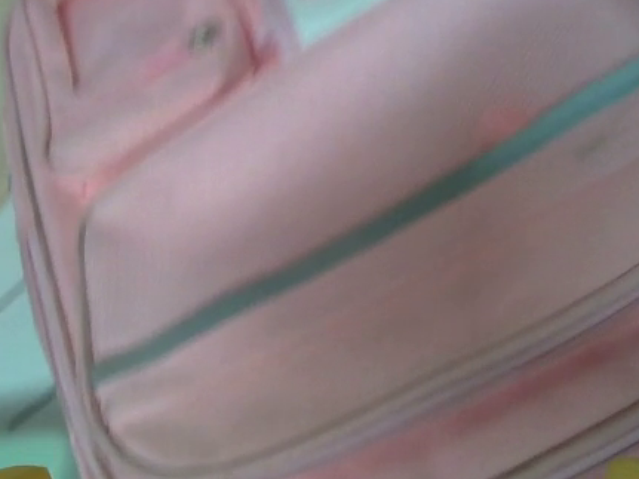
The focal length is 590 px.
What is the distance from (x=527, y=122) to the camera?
0.179 m

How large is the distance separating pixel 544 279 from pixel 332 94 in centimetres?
10.8

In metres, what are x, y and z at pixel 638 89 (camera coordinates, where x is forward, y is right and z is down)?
(0.165, 0.089, -0.042)

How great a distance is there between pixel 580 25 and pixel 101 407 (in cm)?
20.5

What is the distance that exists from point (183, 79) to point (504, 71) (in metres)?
0.139

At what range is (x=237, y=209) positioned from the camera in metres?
0.221

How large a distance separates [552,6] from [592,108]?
0.143 feet

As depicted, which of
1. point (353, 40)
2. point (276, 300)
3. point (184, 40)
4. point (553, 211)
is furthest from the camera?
point (184, 40)

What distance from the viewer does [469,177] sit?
0.594 ft

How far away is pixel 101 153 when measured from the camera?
265mm

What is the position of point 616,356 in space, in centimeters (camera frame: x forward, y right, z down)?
(15.3, 7.8, 3.1)

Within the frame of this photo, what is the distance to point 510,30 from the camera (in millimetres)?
197

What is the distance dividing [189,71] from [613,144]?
176 millimetres

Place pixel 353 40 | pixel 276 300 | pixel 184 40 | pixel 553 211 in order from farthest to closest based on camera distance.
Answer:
pixel 184 40
pixel 353 40
pixel 276 300
pixel 553 211

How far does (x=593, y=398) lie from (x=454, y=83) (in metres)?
0.108

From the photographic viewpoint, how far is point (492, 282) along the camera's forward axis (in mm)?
163

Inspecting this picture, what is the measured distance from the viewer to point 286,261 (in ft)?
0.658

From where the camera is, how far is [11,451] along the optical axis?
273 millimetres

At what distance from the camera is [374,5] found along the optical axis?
232 mm

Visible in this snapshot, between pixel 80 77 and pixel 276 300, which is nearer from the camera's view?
pixel 276 300

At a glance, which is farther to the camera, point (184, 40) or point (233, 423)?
point (184, 40)

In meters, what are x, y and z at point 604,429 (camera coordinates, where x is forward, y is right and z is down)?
(0.147, 0.073, 0.049)
